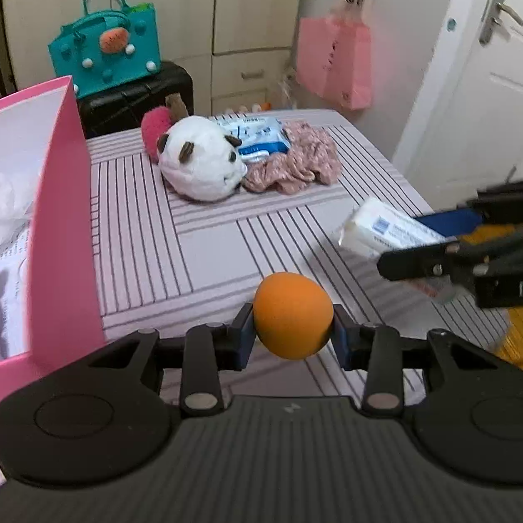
| d(the blue-white wipes pack at (262, 134), the pink paper bag at (333, 63)) | 0.71 metres |
| gripper opening for the soft orange ball at (292, 307) | 0.04 metres |
| deeper of the blue-white wipes pack at (262, 134) and the pink paper bag at (333, 63) | The pink paper bag |
